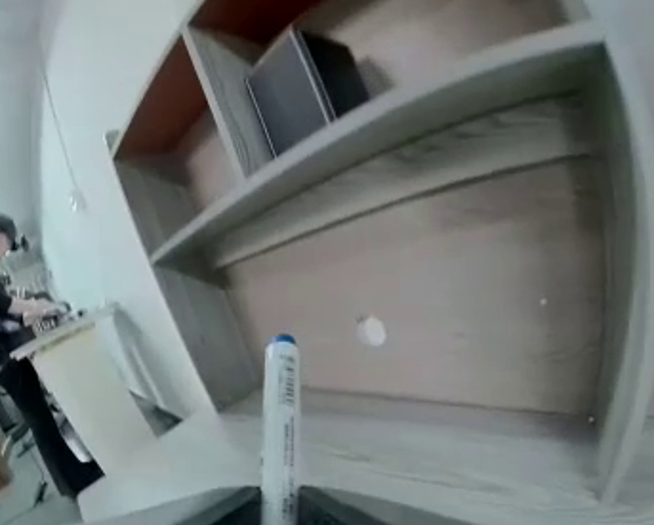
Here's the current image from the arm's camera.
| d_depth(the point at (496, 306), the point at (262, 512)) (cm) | 21.9 |
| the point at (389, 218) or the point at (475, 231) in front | point at (475, 231) |
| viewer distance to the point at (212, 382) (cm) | 49.3 |
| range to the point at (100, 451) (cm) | 80.3 |
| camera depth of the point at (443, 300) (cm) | 33.3 |
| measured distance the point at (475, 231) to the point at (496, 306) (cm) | 8.1 |
